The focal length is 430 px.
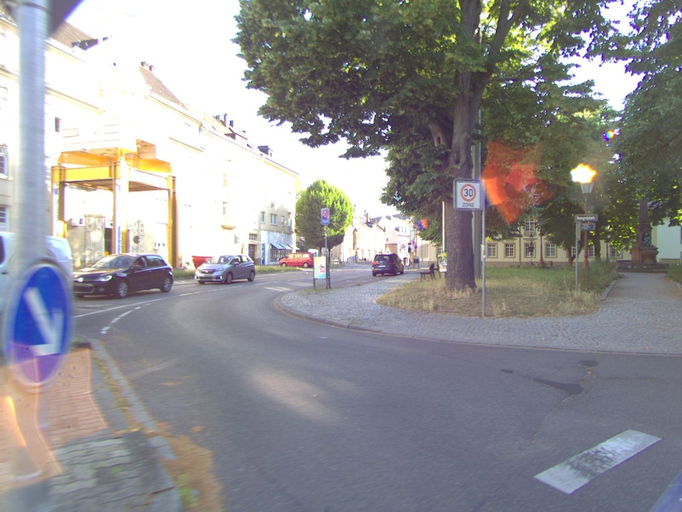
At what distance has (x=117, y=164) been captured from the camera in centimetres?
2517

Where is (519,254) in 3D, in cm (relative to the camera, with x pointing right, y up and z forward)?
(2440, 16, 5878)

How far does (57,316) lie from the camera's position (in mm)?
9803

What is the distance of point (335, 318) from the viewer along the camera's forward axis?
31.7ft

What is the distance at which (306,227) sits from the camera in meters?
60.5

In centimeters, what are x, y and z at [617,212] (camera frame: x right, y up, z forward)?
(2640, 401, 4096)

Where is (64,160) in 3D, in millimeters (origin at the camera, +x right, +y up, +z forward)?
(-16756, 5558, 26641)

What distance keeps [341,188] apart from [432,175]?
55623 mm

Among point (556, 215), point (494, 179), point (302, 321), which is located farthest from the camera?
point (556, 215)

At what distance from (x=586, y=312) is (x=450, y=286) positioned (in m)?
3.30

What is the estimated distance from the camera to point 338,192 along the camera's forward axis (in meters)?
63.9

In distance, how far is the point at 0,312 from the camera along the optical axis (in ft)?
28.0

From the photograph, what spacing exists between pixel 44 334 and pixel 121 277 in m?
8.01

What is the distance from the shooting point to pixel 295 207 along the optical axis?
207 feet

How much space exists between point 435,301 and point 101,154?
25278mm

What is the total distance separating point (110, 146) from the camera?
84.4ft

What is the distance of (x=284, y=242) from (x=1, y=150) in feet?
134

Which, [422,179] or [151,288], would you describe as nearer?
[422,179]

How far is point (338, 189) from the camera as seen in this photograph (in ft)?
209

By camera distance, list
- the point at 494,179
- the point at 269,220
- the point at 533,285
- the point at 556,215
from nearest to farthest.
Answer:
1. the point at 533,285
2. the point at 494,179
3. the point at 556,215
4. the point at 269,220

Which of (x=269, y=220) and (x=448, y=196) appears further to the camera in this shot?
(x=269, y=220)

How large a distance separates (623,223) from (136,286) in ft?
144

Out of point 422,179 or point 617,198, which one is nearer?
point 422,179
